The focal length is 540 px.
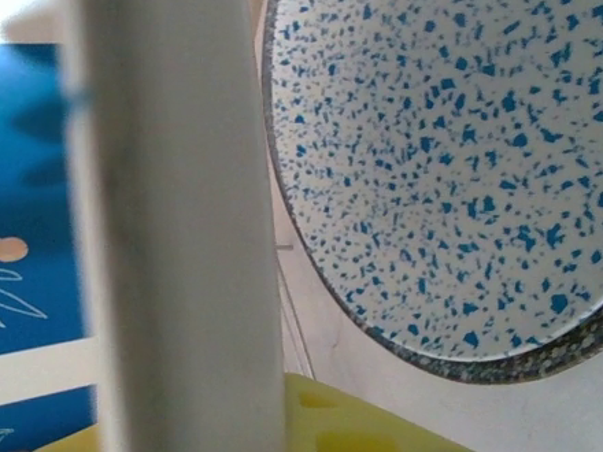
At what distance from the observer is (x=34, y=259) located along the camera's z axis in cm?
53.9

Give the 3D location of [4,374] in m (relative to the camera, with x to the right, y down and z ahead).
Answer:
(-0.380, 0.191, 0.659)

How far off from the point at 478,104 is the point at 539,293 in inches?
2.96

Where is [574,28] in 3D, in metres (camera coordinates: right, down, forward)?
(0.087, -0.063, 0.178)

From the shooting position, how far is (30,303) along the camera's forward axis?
1.917 ft

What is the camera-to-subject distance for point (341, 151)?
0.305m

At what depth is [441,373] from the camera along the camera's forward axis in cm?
24.9

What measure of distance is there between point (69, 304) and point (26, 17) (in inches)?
14.09

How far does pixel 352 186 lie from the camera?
30.2 centimetres

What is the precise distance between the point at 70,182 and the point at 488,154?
1.306 feet

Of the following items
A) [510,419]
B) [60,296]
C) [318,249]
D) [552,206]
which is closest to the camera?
[552,206]

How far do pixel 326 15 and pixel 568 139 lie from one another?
0.160 meters

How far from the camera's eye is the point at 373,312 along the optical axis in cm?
28.8

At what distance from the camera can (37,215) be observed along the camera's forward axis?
19.69 inches

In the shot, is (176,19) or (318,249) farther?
(318,249)

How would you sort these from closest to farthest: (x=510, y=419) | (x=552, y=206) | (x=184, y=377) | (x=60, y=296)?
(x=184, y=377) < (x=552, y=206) < (x=510, y=419) < (x=60, y=296)

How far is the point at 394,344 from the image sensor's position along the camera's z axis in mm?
274

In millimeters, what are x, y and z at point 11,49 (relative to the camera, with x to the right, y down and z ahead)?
(-215, -131, 377)

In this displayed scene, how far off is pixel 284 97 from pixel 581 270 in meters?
0.216

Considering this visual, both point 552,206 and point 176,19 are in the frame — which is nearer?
point 176,19

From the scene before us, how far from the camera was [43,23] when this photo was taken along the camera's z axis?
1.222ft

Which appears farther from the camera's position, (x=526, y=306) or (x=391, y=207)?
(x=391, y=207)
